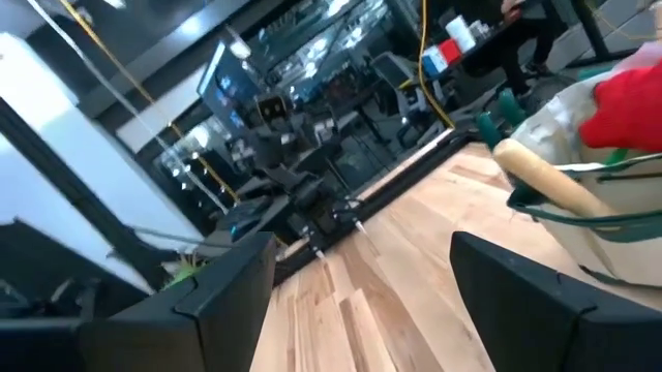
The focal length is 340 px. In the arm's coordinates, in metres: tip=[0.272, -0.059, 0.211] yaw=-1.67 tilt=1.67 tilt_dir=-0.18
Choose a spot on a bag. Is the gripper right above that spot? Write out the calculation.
Bag: pixel (612, 244)
Spot straight below the gripper: below the picture
Gap right in the picture ≈ 0.118 m
Gap up in the picture ≈ 0.115 m
Picture right, in the arm's axes = (cos(yaw), sin(yaw)) = (cos(-1.67), sin(-1.67)) = (-0.099, -0.995)
Picture up, in the arm's axes = (-sin(yaw), cos(yaw)) = (0.995, -0.099)
Move = gap right · picture right + gap up · picture up = 0.118 · (-0.099, -0.995) + 0.115 · (0.995, -0.099) = (0.103, -0.129) m
New position = tip + move = (0.272, -0.059) + (0.103, -0.129) = (0.375, -0.188) m
Length of the move = √(0.103² + (-0.129)²) = 0.165 m
Lined up (within 0.02 m)? 0.165 ≥ 0.02, so no
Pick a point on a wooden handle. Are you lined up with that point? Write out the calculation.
Wooden handle: pixel (515, 158)
Spot straight below the gripper: below the picture
Gap right in the picture ≈ 0.087 m
Gap up in the picture ≈ 0.099 m
Picture right, in the arm's axes = (cos(yaw), sin(yaw)) = (cos(-1.67), sin(-1.67)) = (-0.099, -0.995)
Picture up, in the arm's axes = (-sin(yaw), cos(yaw)) = (0.995, -0.099)
Move = gap right · picture right + gap up · picture up = 0.087 · (-0.099, -0.995) + 0.099 · (0.995, -0.099) = (0.090, -0.096) m
New position = tip + move = (0.272, -0.059) + (0.090, -0.096) = (0.362, -0.155) m
Length of the move = √(0.090² + (-0.096)²) = 0.132 m
Lined up (within 0.02 m)? 0.132 ≥ 0.02, so no
